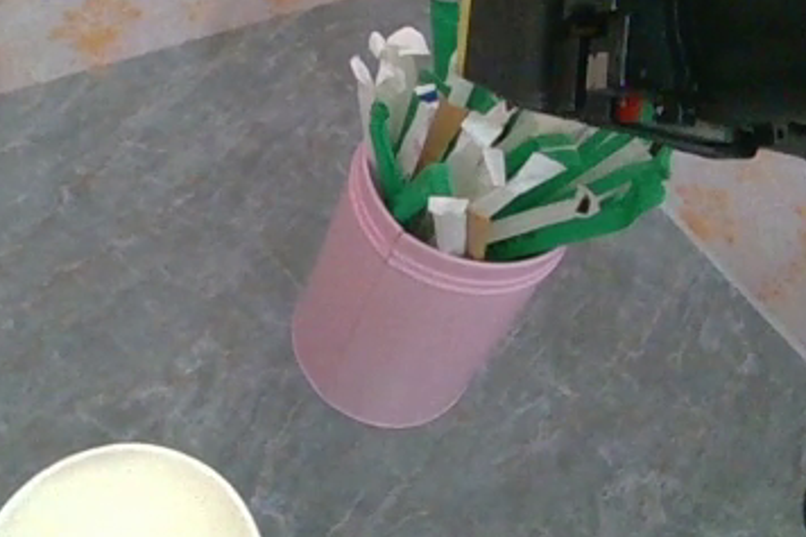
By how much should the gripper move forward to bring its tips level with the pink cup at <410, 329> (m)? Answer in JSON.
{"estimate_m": 0.259}
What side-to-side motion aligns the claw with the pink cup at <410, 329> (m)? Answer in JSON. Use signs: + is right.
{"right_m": 0.020}
